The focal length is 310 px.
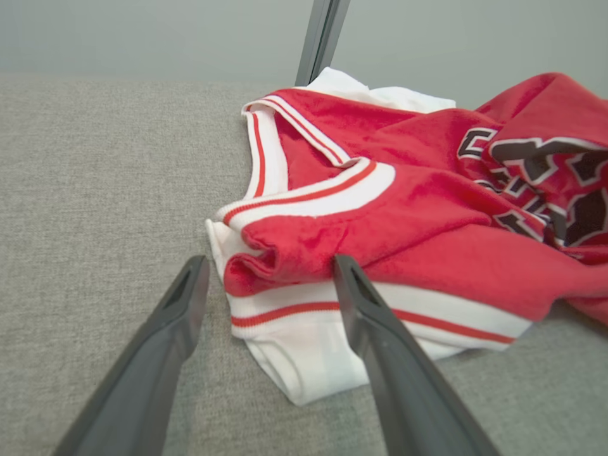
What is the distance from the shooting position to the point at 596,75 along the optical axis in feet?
2.59

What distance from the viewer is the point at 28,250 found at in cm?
11.8

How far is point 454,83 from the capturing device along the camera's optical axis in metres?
0.71

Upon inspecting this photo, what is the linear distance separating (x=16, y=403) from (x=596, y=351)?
9.50 inches

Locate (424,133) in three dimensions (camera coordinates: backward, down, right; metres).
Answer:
(-0.222, -0.065, 0.083)

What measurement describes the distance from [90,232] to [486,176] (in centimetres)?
21.9

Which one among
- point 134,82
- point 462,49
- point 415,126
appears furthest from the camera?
point 462,49

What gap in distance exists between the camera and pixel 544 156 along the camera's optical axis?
17.4 cm

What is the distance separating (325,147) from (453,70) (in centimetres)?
63.9

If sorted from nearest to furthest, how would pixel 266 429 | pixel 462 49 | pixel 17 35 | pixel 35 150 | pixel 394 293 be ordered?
pixel 266 429
pixel 394 293
pixel 35 150
pixel 17 35
pixel 462 49

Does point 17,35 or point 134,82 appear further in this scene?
point 17,35

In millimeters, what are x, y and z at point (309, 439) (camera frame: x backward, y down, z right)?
(-104, 69, 2)

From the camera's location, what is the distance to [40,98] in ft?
0.66

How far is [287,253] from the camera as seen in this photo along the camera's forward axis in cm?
10.3

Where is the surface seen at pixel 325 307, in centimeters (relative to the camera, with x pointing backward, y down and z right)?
(-12.1, 3.0, 0.8)

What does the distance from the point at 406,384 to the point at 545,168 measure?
16.8 centimetres

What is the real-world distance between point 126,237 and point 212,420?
0.274 ft

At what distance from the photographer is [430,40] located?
0.62m

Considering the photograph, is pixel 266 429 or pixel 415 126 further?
pixel 415 126

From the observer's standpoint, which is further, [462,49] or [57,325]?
[462,49]

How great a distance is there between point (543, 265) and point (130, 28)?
0.58m

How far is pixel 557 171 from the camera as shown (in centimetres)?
17.3

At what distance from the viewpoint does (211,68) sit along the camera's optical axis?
0.53 meters
